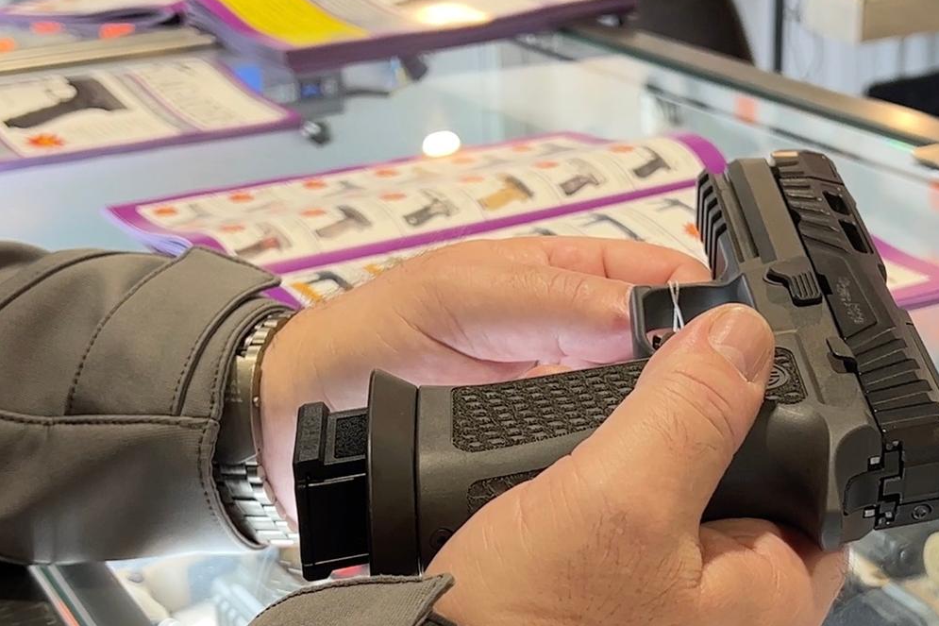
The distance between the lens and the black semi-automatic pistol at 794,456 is 39.9 cm.
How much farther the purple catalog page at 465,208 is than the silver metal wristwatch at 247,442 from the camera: 21.4 cm.
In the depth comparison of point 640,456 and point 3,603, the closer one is point 640,456.
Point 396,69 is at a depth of 92.6 cm.
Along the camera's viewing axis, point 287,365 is 51.8 cm out.
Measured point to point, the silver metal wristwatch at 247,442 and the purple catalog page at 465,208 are 24.2 cm apart.
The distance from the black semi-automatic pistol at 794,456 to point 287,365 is 17.7 cm.
